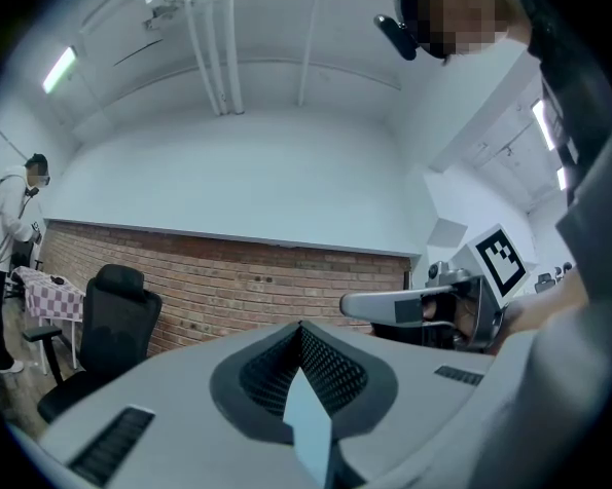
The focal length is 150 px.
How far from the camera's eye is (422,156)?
1064 millimetres

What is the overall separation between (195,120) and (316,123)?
4.128ft

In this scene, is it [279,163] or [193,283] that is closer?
[193,283]

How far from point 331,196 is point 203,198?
0.851m

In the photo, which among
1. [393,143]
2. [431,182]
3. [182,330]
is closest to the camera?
[182,330]

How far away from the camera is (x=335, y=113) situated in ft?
4.647

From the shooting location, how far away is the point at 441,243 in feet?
3.074

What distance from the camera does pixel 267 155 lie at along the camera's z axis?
1057 mm

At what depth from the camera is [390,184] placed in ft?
3.738

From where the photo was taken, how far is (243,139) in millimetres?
1093

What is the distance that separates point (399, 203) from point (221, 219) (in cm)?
126.2

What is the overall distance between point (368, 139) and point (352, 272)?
1319mm

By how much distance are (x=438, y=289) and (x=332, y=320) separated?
0.888 m

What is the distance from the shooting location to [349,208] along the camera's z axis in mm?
995

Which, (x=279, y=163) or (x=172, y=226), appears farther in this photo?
(x=279, y=163)

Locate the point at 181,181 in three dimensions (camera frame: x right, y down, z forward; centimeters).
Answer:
(-90.4, -46.6, 89.7)

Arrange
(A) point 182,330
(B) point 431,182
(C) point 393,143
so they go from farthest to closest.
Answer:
(C) point 393,143 → (B) point 431,182 → (A) point 182,330

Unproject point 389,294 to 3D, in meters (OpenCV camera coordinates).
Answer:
(0.072, 0.043, 0.122)

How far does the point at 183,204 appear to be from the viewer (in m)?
0.843

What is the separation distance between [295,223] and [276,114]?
1259 millimetres

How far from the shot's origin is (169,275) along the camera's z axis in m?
0.815

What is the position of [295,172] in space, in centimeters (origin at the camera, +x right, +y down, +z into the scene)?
(-7.1, -51.3, 103.4)

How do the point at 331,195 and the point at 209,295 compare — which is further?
the point at 331,195
